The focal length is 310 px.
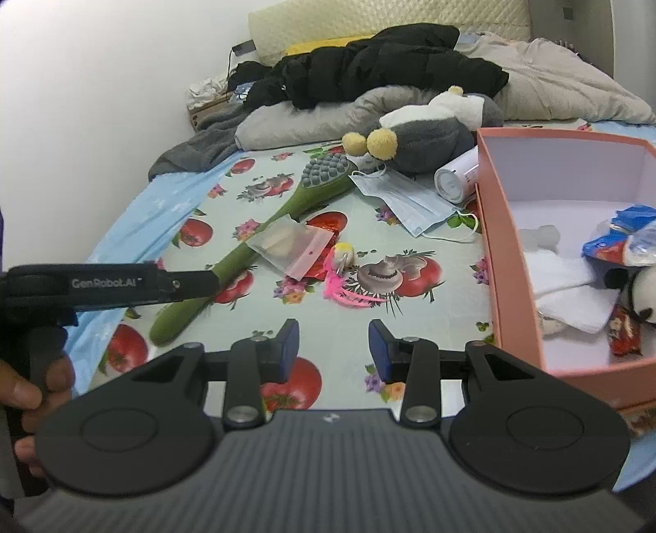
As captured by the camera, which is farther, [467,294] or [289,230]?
[289,230]

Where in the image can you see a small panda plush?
(639, 295)

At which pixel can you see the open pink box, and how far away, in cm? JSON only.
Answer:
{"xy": [504, 245], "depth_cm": 23.7}

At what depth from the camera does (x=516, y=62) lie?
0.699m

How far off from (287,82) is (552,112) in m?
0.692

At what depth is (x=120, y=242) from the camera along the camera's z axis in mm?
641

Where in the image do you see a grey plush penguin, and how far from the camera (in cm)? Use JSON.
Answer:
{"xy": [426, 135], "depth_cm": 42.1}

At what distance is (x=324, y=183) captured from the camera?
50.0cm

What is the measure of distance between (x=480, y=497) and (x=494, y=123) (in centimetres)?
58.2

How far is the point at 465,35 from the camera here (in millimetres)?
880

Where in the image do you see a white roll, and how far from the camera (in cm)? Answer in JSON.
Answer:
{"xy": [455, 176], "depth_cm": 40.1}

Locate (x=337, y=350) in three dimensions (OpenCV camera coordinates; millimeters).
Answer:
(5, 100, 308)

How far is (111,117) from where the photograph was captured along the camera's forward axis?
1.140 metres

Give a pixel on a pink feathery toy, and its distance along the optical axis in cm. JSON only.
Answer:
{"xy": [333, 284], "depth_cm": 37.8}

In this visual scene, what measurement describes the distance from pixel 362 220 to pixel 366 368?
0.239 m

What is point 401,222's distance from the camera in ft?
1.423

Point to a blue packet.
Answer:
[615, 238]

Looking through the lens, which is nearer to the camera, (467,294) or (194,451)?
(194,451)

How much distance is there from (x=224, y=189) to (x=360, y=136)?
32.2 centimetres

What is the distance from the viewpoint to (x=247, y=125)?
81.2 centimetres

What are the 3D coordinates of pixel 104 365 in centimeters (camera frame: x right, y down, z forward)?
(-29.0, 14.1, 28.8)

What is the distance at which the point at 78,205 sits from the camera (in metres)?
1.033

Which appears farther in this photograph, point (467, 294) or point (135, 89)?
point (135, 89)
